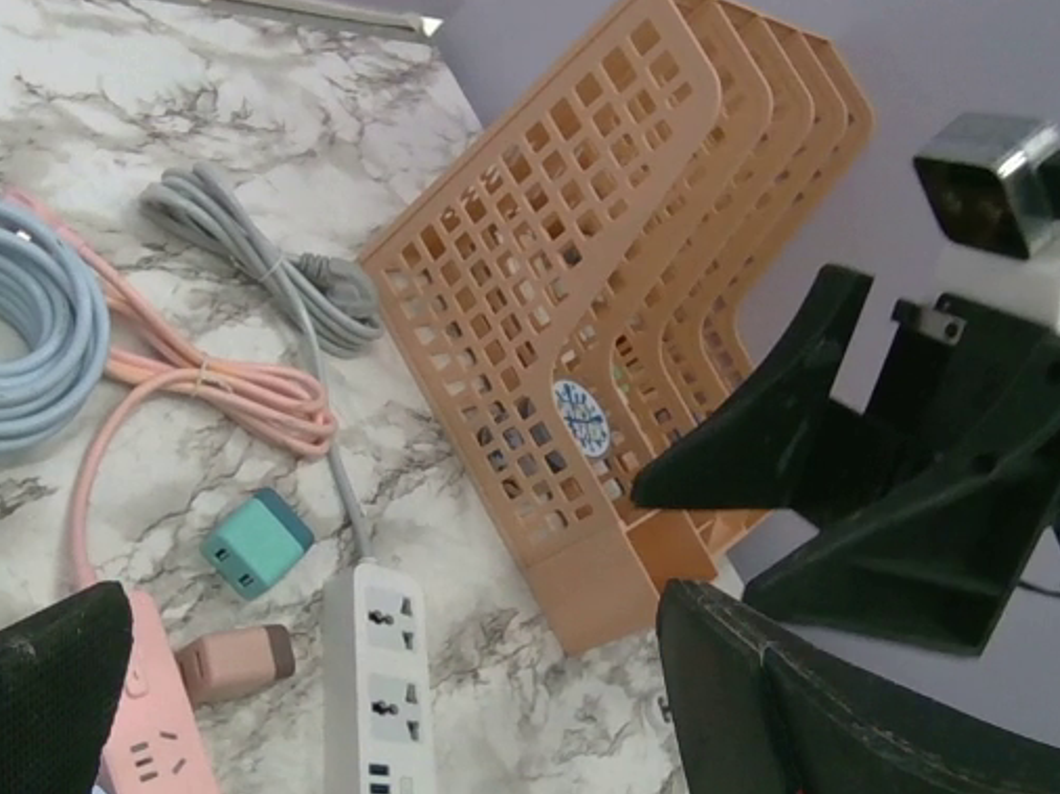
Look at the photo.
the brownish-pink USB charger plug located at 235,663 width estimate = 1.2 inches
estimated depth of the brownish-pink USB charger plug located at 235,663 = 16.3 inches
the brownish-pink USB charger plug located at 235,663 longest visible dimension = 2.0 inches
